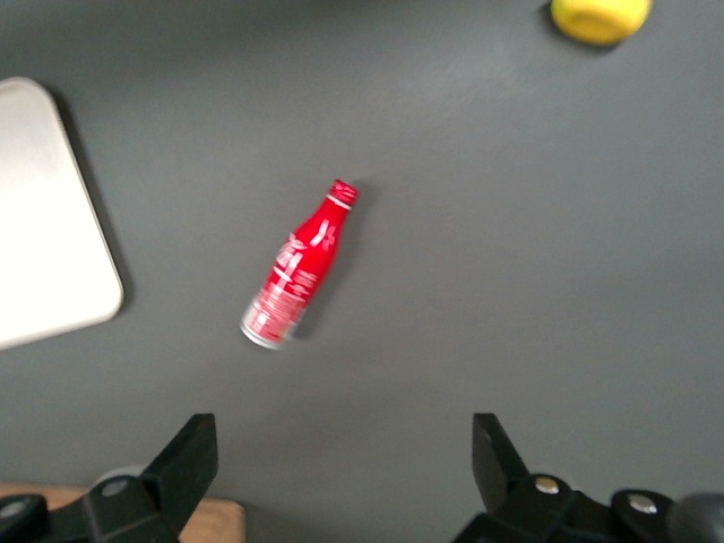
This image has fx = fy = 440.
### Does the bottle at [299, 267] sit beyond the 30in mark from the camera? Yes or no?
no

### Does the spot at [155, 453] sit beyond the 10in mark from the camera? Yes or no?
yes

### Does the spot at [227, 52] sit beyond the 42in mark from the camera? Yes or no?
no

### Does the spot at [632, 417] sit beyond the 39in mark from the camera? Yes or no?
no

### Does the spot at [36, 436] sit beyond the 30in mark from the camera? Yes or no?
no

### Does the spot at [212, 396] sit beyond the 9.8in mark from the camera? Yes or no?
yes

